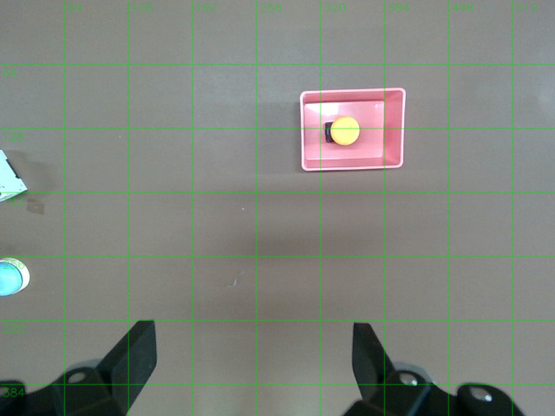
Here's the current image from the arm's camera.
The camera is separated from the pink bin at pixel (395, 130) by 0.490 m.
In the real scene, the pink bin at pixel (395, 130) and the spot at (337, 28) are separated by 0.181 m, point to point.
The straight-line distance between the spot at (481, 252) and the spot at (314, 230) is 0.295 m.
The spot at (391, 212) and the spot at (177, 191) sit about 0.361 m from each other.
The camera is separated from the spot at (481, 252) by 0.578 m.
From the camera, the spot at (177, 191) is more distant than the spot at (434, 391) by 0.456 m.
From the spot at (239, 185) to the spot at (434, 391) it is 0.478 m.
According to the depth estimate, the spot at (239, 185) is 0.558 m from the camera.
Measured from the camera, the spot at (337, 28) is 0.507 m away.
